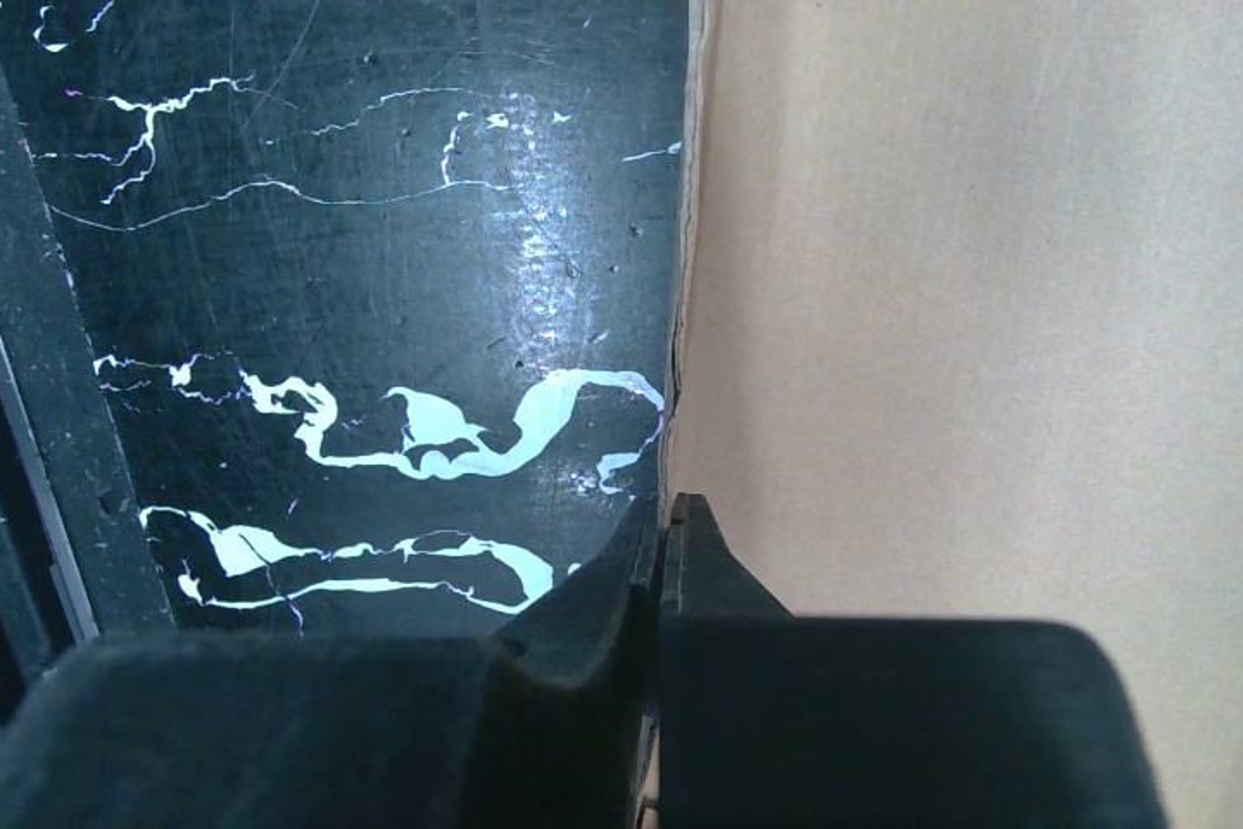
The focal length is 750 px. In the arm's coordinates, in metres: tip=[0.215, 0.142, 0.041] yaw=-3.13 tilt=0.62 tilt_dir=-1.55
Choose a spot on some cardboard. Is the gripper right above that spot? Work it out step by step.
Cardboard: at (1059, 361)
Going straight down, the gripper lands at: (673, 463)
Error right in the picture: about 0.087 m
Error up in the picture: about 0.025 m
Picture right, in the arm's axes = (cos(yaw), sin(yaw)) = (cos(-3.13), sin(-3.13)) = (-1.000, -0.012)
Picture up, in the arm's axes = (-sin(yaw), cos(yaw)) = (0.012, -1.000)
Move = error right * picture right + error up * picture up = 0.087 * (-1.000, -0.012) + 0.025 * (0.012, -1.000) = (-0.087, -0.026) m
Target = tip + move = (0.215, 0.142) + (-0.087, -0.026) = (0.128, 0.116) m
Distance to move = sqrt((-0.087)^2 + (-0.026)^2) = 0.091 m
Lined up (within 0.02 m)? 0.091 >= 0.02, so no
